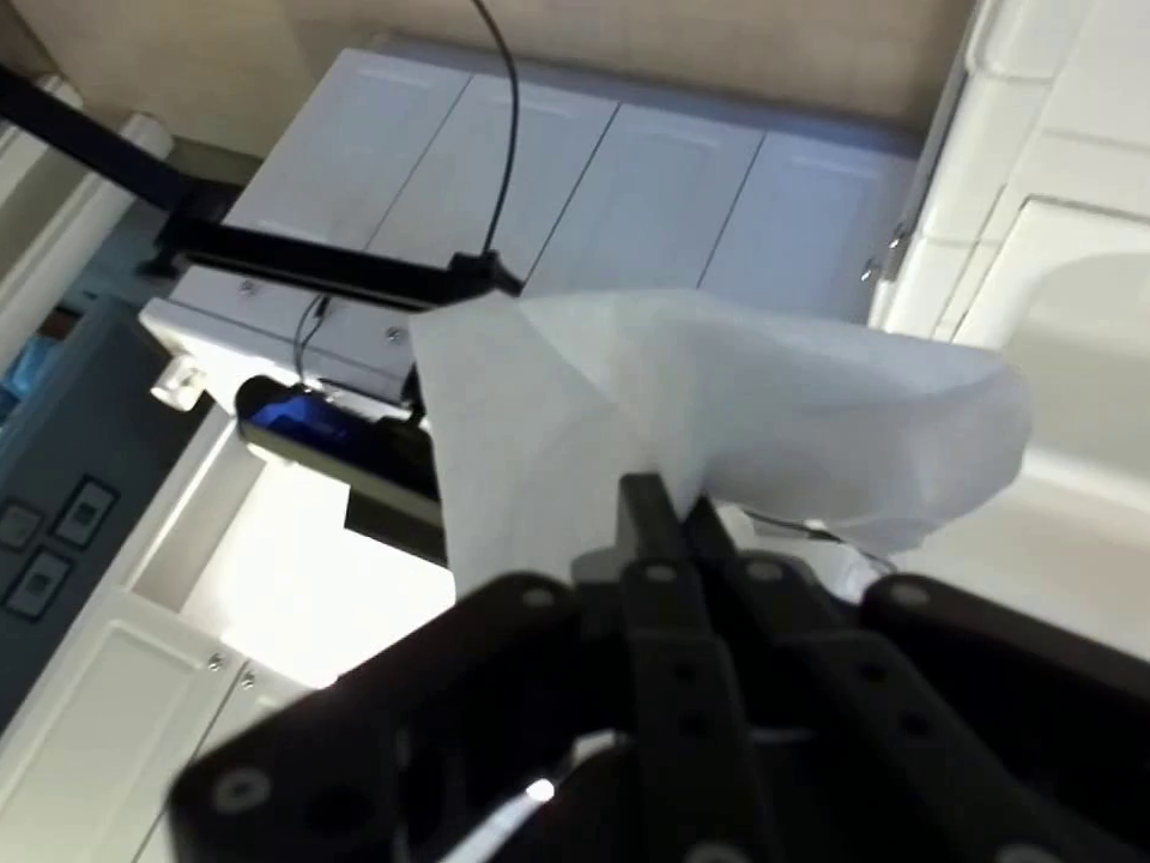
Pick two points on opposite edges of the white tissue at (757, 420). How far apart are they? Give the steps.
True span ~ 12.1 cm
Edges: (432, 449), (1028, 397)
Apparent span = sqrt((1028 - 432)**2 + (449 - 397)**2) = 598 px
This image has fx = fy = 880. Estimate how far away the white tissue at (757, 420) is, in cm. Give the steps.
Depth = focal length * true span / apparent span = 880 * 12.1 / 598 = 17.8 cm
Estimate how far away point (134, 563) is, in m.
2.409
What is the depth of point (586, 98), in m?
1.896
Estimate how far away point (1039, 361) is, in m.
0.942
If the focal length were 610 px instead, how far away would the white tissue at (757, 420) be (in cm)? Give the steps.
Depth = focal length * true span / apparent span = 610 * 12.1 / 598 = 12.3 cm
